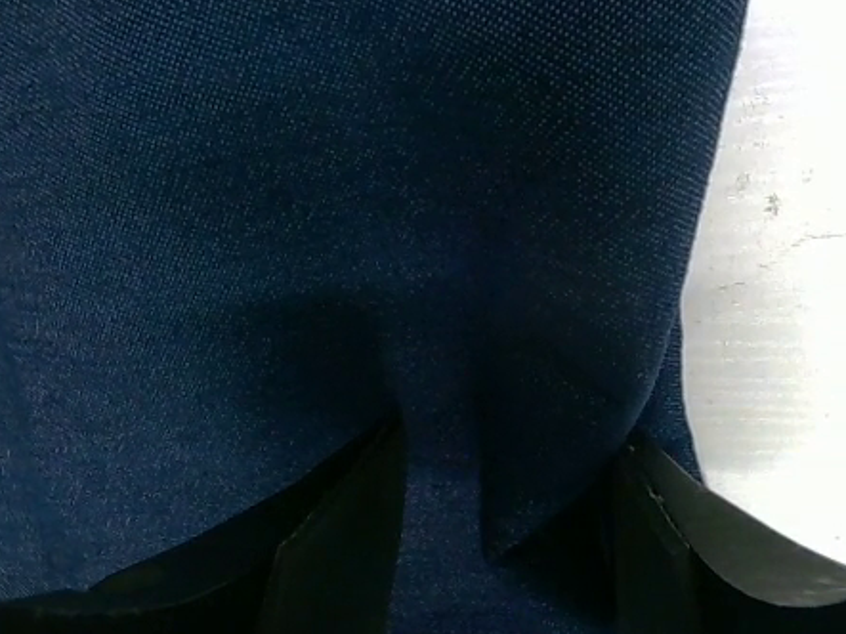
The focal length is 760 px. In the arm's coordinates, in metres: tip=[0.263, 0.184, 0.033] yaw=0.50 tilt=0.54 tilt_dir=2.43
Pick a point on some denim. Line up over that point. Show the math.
Denim: pixel (296, 159)
Spot straight below the gripper: (502, 433)
Offset right in the image ≈ -0.035 m
Offset up in the image ≈ 0.053 m
Image right, in the arm's axes = (cos(yaw), sin(yaw)) = (cos(0.50), sin(0.50)) = (0.878, 0.479)
Image up, in the arm's axes = (-sin(yaw), cos(yaw)) = (-0.479, 0.878)
Move = offset right × image right + offset up × image up = -0.035 × (0.878, 0.479) + 0.053 × (-0.479, 0.878) = (-0.056, 0.030) m
Goal = tip + move = (0.263, 0.184) + (-0.056, 0.030) = (0.207, 0.214) m
Distance to move = √((-0.056)² + 0.030²) = 0.064 m
Lined up before the move (within 0.02 m)? 0.064 ≥ 0.02, so no
